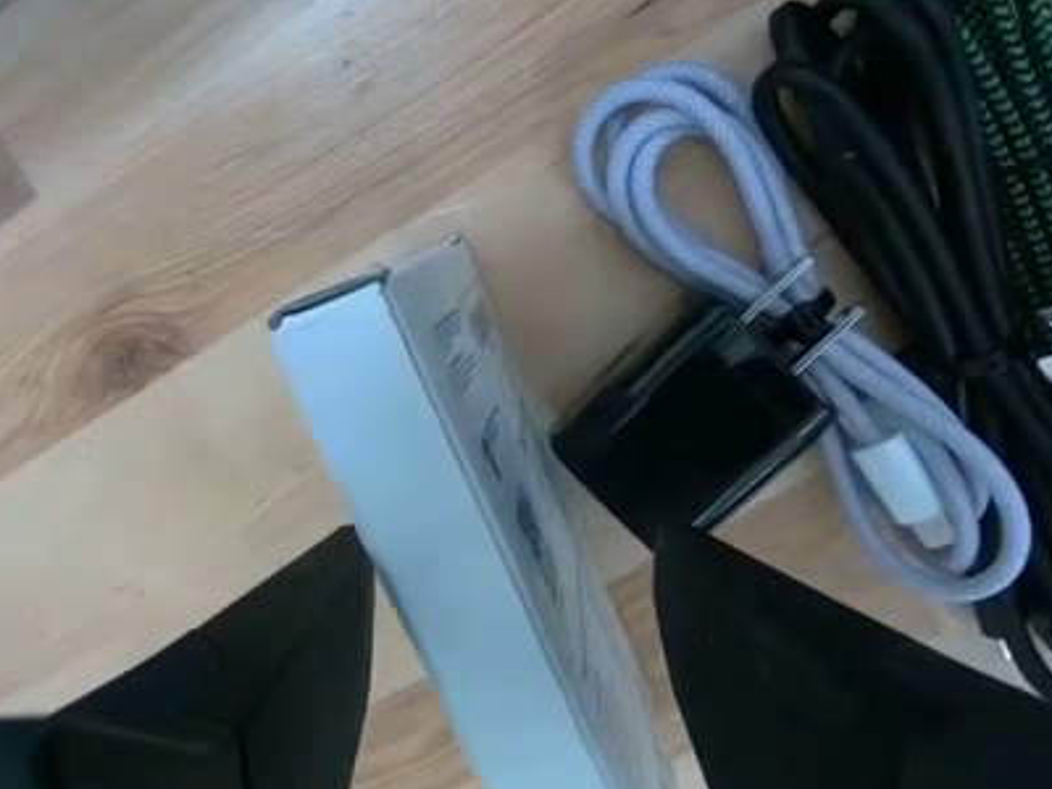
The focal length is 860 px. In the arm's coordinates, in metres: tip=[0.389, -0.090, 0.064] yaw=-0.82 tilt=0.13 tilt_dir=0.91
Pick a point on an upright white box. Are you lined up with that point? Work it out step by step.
Upright white box: at (466, 566)
Where the gripper would land: (523, 564)
Offset right in the picture: about -0.007 m
Offset up in the picture: about 0.005 m
Picture right, in the arm's axes = (cos(yaw), sin(yaw)) = (cos(-0.82), sin(-0.82)) = (0.682, -0.731)
Picture up, in the arm's axes = (-sin(yaw), cos(yaw)) = (0.731, 0.682)
Move = offset right * picture right + offset up * picture up = -0.007 * (0.682, -0.731) + 0.005 * (0.731, 0.682) = (-0.001, 0.009) m
Target = tip + move = (0.389, -0.090) + (-0.001, 0.009) = (0.388, -0.081) m
Distance to move = sqrt((-0.001)^2 + 0.009^2) = 0.009 m
Lined up (within 0.02 m)? 0.009 < 0.02, so yes
